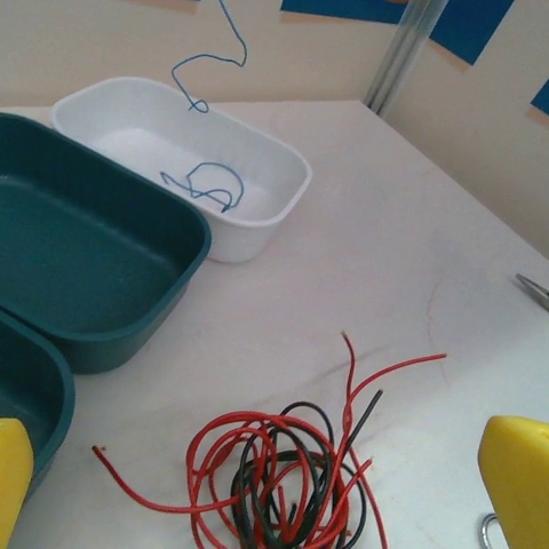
### Estimate how far the dark teal plastic tray seen at x=48, y=229 sits to the left or right of the gripper tips. Tell me briefly.
Roughly 178 millimeters to the left.

### Teleop check — nudging the hand 100 millimeters forward, would it still be short of the dark teal plastic tray seen at x=48, y=229? Yes or no?
yes

